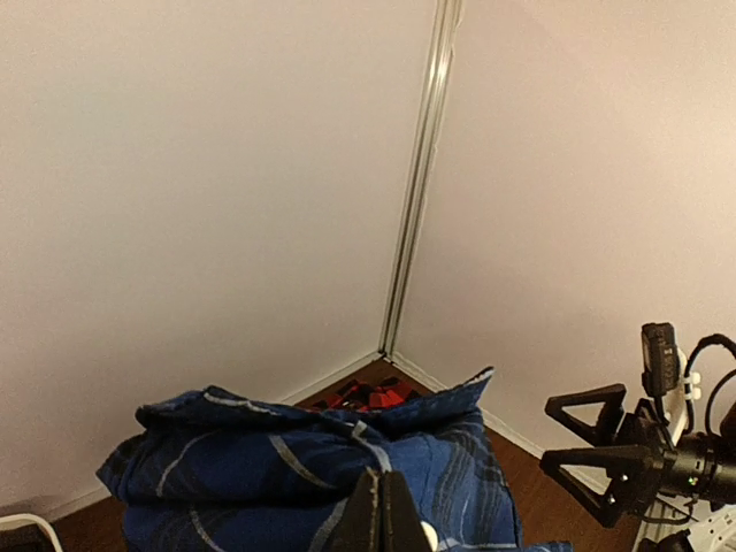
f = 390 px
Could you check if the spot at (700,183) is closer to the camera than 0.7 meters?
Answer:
Yep.
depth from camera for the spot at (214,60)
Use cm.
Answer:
Roughly 39.6 centimeters from the viewpoint.
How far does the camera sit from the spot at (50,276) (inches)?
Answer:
It's 13.6 inches away.
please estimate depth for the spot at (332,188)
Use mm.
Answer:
That's 646 millimeters.
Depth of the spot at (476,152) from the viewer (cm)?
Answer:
69.5 centimeters from the camera.
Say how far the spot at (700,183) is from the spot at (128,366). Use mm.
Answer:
Just about 900 millimeters.
